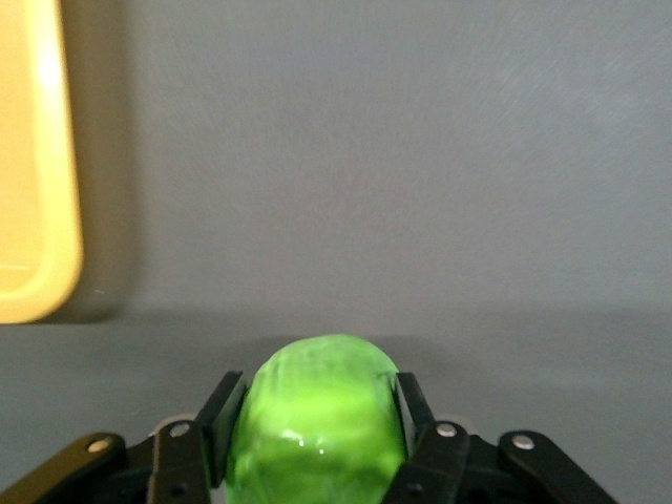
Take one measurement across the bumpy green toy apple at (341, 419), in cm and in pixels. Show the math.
Actual size ~ 5.3 cm
Edges: (238, 419), (398, 419)
Apparent size = 398 - 238 = 160 px
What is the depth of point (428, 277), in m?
0.21
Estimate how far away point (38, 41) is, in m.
0.20
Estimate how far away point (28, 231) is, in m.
0.21
